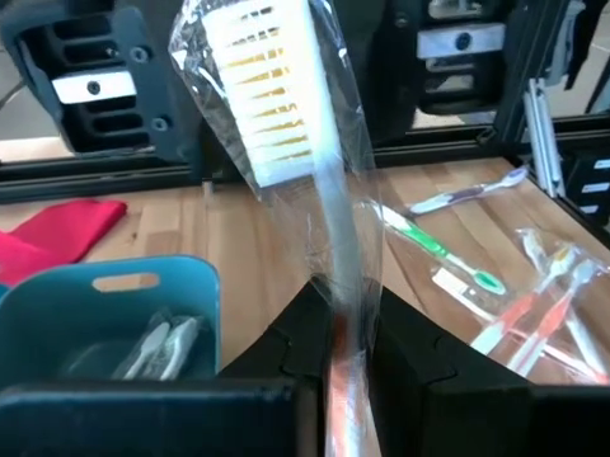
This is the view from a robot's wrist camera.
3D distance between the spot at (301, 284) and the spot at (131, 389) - 35.8 centimetres
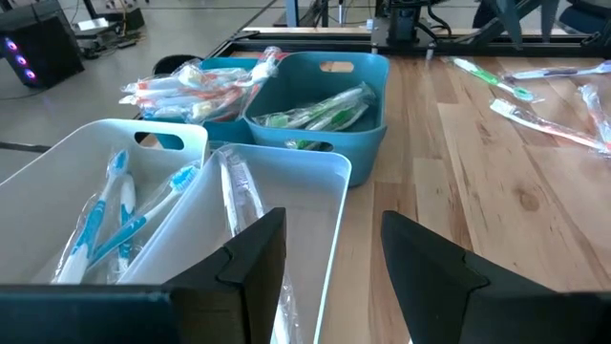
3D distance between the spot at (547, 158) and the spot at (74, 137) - 49.9 centimetres
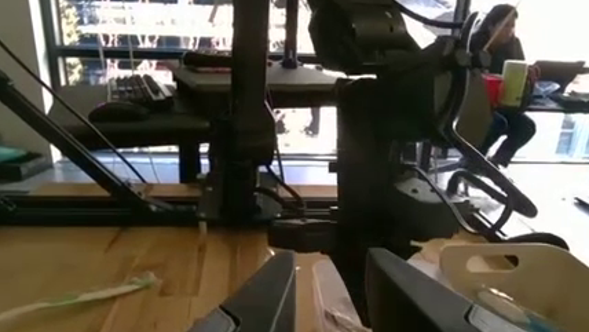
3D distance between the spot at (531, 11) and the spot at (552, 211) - 154.4 centimetres
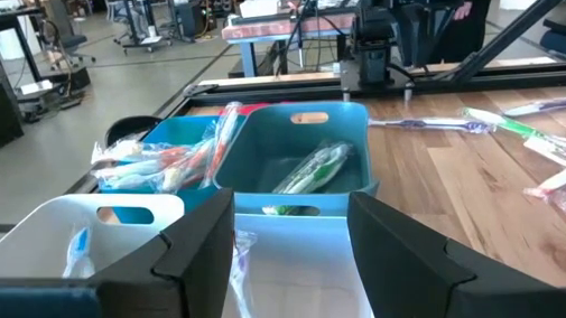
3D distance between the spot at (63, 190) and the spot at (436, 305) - 255.5 centimetres
